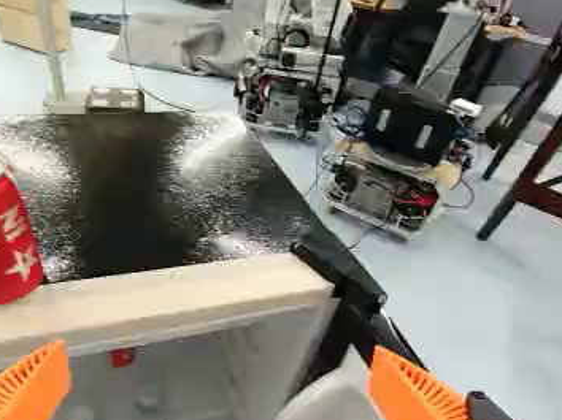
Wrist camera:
Q1. In this picture, how far from the camera is the spot at (389,184)?
A1. 1.74 m

Q2. Checking: how far is the spot at (265,97) from the spot at (292,336)?
A2. 2.10 m

Q3. Is the spot at (496,252) nearer than 4 m to the camera or not?
A3. Yes

Q4. What's the camera depth reading for the spot at (265,97)?
A4. 2.35 m

Q5. Which sits closer to the camera, the spot at (143,61) or the spot at (256,103), in this frame?
A5. The spot at (256,103)

Q6. How far is the spot at (292,336) from where the picture was taken?
A6. 0.40 m

Q7. Determine the distance from the spot at (143,61) to the spot at (389,184).
A7. 2.36 m

